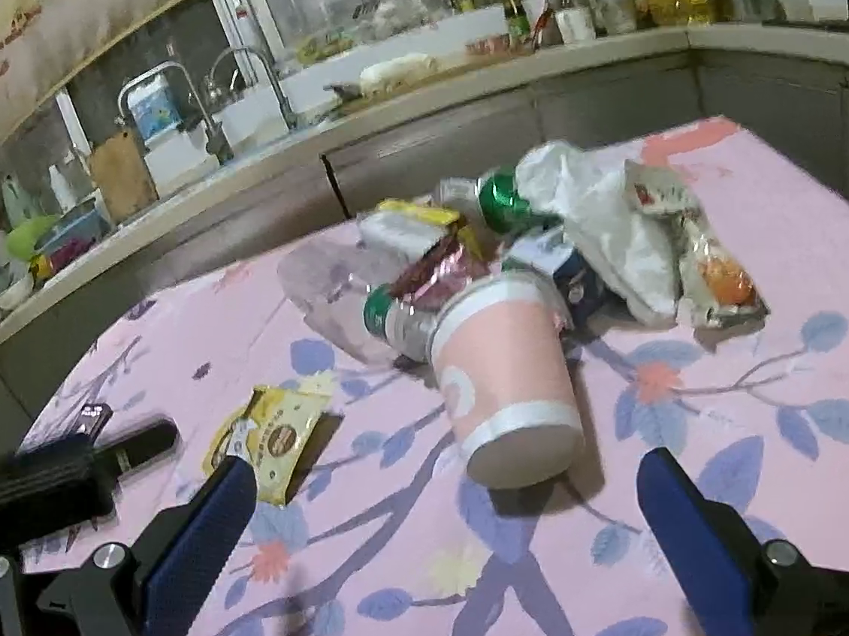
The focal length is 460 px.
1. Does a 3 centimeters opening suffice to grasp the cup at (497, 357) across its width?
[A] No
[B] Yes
[A]
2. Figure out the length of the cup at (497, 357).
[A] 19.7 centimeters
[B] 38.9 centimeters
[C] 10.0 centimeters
[C]
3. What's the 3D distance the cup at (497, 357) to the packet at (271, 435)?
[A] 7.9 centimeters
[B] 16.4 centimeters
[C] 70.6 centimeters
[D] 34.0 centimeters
[B]
